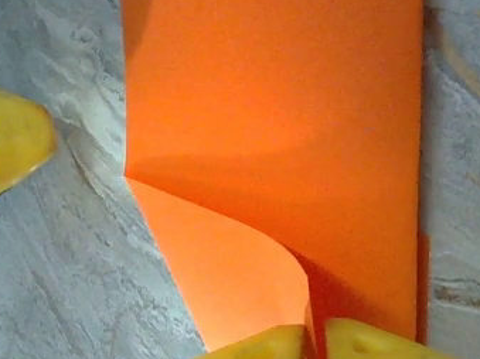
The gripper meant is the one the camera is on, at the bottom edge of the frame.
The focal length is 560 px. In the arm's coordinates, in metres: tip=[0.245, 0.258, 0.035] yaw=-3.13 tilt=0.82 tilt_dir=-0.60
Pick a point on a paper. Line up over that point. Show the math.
Paper: at (279, 12)
Going straight down, the gripper lands at: (374, 320)
Gap right in the picture ≈ -0.021 m
Gap up in the picture ≈ 0.062 m
Picture right, in the arm's axes = (cos(yaw), sin(yaw)) = (cos(-3.13), sin(-3.13)) = (-1.000, -0.012)
Picture up, in the arm's axes = (-sin(yaw), cos(yaw)) = (0.012, -1.000)
Move = gap right × picture right + gap up × picture up = -0.021 × (-1.000, -0.012) + 0.062 × (0.012, -1.000) = (0.022, -0.062) m
Target = tip + move = (0.245, 0.258) + (0.022, -0.062) = (0.267, 0.196) m
Distance to move = √(0.022² + (-0.062)²) = 0.066 m
Lined up to begin with (within 0.02 m)? 0.066 ≥ 0.02, so no
